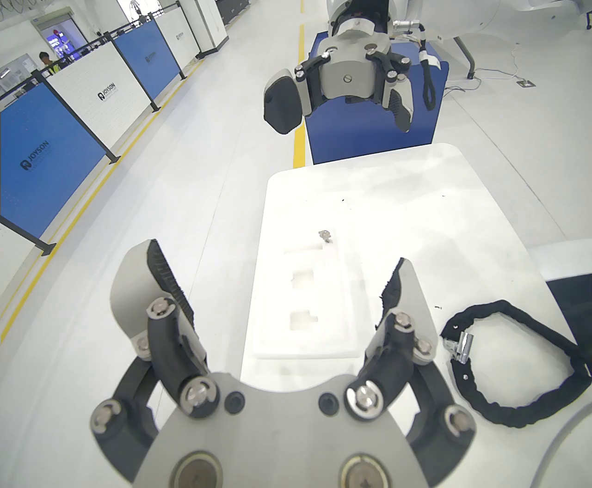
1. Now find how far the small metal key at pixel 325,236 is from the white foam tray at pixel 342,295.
157 millimeters
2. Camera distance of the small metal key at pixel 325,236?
532 millimeters
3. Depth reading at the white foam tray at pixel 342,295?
434 millimeters
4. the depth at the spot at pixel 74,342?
1345 millimeters
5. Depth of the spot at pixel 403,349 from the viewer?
74 millimeters
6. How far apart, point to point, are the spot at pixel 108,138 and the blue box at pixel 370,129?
3566 millimeters
